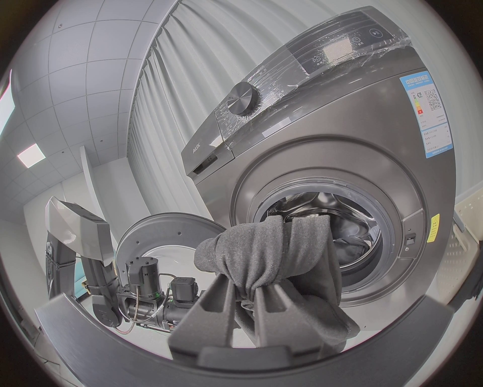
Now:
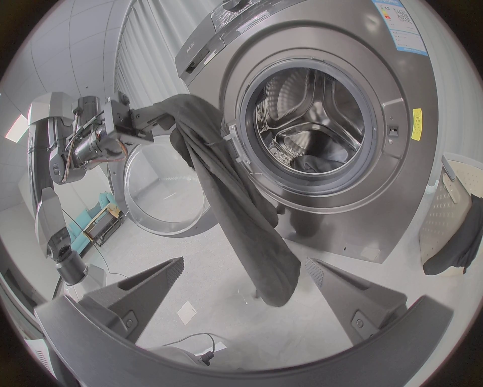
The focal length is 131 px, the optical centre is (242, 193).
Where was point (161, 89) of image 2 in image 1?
[170, 160]
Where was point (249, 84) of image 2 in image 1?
[263, 202]
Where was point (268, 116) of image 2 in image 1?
[276, 201]
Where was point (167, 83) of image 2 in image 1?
[175, 155]
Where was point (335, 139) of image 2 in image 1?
[346, 219]
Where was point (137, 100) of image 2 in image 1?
[147, 164]
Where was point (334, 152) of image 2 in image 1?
[346, 229]
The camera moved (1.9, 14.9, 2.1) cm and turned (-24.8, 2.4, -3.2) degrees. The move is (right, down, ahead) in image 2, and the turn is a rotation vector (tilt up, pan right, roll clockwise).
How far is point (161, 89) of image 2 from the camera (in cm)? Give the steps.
Same point in image 1: (170, 160)
Lens distortion: too large to triangulate
Estimated depth: about 106.1 cm
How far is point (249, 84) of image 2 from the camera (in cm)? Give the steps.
Same point in image 1: (263, 202)
Lens distortion: too large to triangulate
Estimated depth: about 24.8 cm
